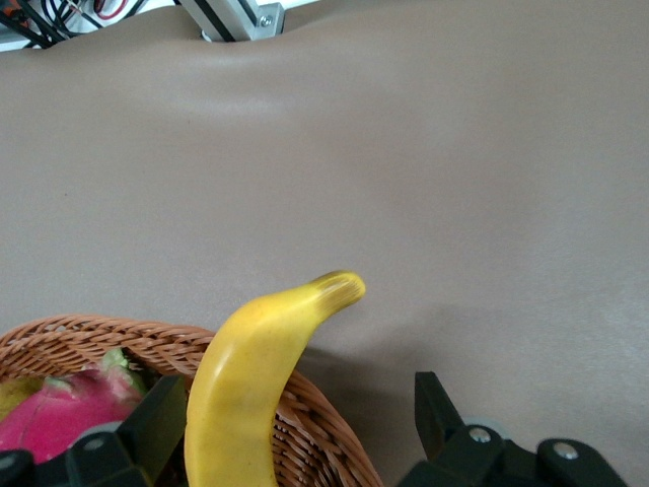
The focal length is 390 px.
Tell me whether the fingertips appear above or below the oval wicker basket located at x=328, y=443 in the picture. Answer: In the picture, the fingertips are above the oval wicker basket located at x=328, y=443.
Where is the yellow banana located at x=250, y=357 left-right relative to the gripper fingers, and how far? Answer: About 2.0 centimeters left, I think.
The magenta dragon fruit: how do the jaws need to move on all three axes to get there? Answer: Move 11.0 centimeters left, 2.5 centimeters down and 4.1 centimeters forward.
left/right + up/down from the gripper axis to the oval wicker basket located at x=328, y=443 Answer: To center the oval wicker basket located at x=328, y=443 on the tool axis, the gripper moves 1.1 centimeters right and 3.0 centimeters down.
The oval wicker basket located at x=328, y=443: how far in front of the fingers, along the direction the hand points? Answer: 0.7 centimeters in the pointing direction.
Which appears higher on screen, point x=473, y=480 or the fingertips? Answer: The fingertips are higher in the camera image.
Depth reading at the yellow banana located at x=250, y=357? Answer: Approximately 15.8 centimeters.
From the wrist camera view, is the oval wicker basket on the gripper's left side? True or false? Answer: false
